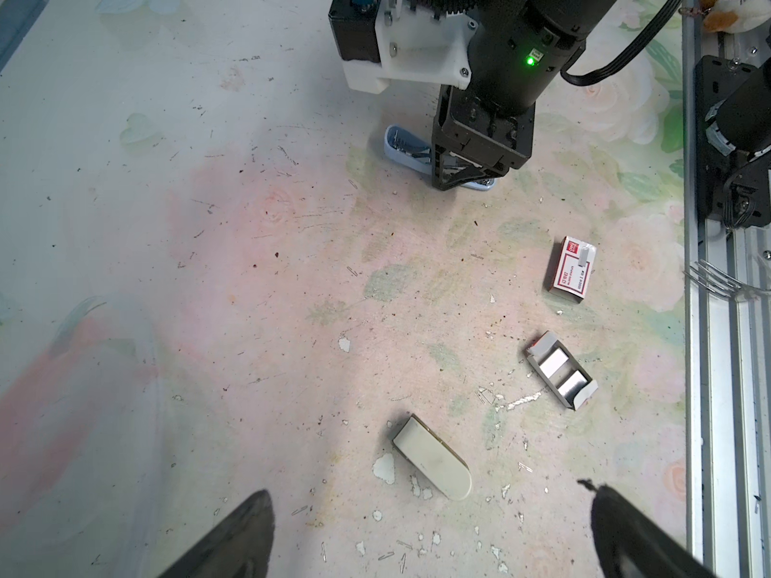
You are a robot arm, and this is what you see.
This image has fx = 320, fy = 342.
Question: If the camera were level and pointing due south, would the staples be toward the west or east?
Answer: west

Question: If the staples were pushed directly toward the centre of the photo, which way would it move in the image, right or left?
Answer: left

